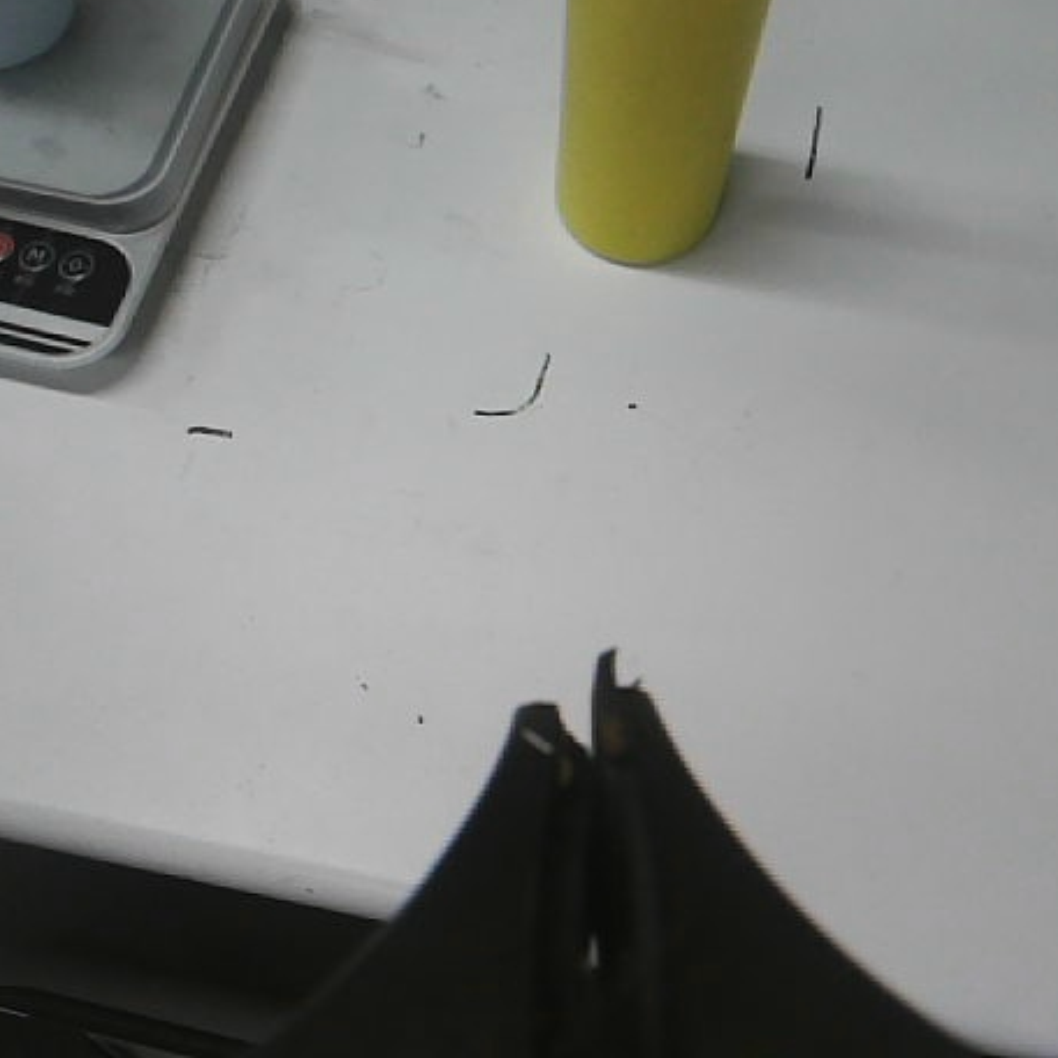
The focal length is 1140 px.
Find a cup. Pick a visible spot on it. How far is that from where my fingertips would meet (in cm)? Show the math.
Where the fingertips would meet: pixel (594, 787), depth ≈ 11.7 cm
Cup: pixel (662, 15), depth ≈ 33.9 cm
Forward = object depth - fingertip depth = 33.9 - 11.7 = 22.2 cm
Right of the fingertips ≈ 2.6 cm
Down from the fingertips ≈ -16.7 cm
Straight-line distance = sqrt(forward^2 + right^2 + down^2) = sqrt(22.2^2 + 2.6^2 + (-16.7)^2) = 27.9 cm
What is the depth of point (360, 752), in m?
0.351
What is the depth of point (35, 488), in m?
0.384
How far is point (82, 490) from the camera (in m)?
0.385
